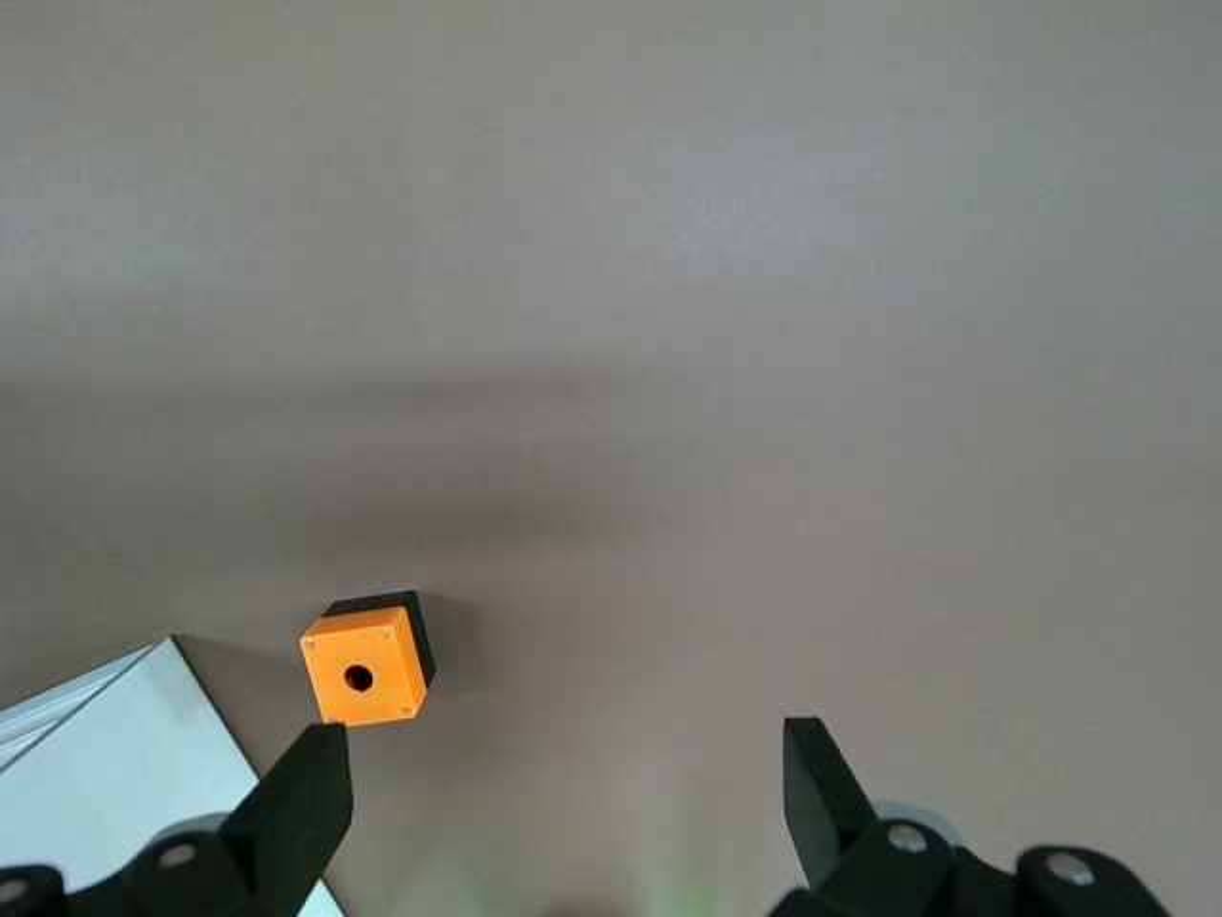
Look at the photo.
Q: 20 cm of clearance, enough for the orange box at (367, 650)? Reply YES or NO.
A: YES
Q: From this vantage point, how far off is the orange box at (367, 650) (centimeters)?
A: 53.8 cm
